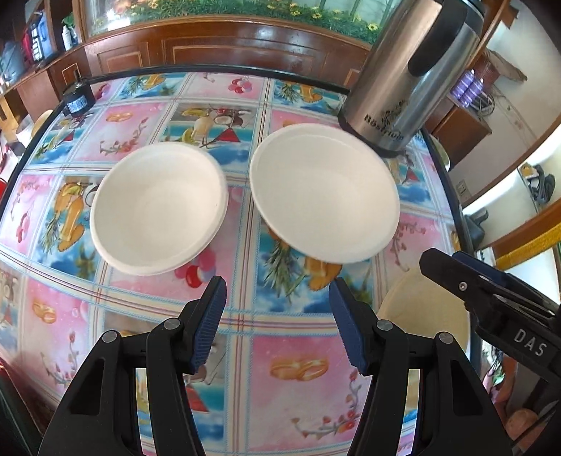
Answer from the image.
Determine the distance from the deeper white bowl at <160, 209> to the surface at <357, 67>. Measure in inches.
Somewhere around 42.7 in.
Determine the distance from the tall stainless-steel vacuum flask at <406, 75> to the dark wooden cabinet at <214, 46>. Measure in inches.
Somewhere around 36.8 in.
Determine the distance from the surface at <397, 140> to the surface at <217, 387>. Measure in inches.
Somewhere around 14.2 in.
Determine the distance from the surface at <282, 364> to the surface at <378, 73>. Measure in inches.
Somewhere around 13.4 in.
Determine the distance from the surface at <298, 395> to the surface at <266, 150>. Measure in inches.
Somewhere around 8.8 in.
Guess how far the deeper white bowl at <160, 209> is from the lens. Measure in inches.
Looks like 7.8 in.
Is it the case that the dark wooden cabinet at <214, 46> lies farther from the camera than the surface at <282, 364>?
Yes.
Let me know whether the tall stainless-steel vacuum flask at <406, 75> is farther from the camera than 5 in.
Yes.
